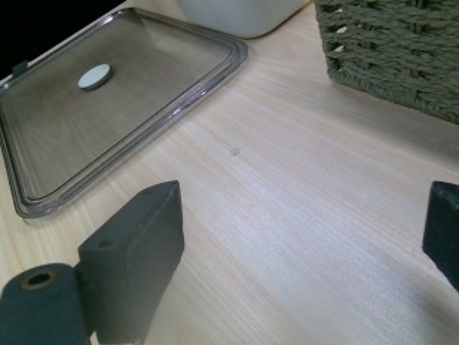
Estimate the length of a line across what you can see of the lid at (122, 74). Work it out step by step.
True size ≈ 20.4 cm
Edges: (6, 162), (187, 25)
Size in the image = √((187 - 6)² + (162 - 25)²) = 227 px
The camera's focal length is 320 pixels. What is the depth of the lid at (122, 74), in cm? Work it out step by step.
Depth = focal length · true size / size in the image = 320 · 20.4 / 227 = 28.8 cm
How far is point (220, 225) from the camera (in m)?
0.17
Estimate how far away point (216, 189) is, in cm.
18.1
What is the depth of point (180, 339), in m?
0.14
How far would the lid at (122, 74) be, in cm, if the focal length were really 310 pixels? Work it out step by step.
Depth = focal length · true size / size in the image = 310 · 20.4 / 227 = 27.9 cm
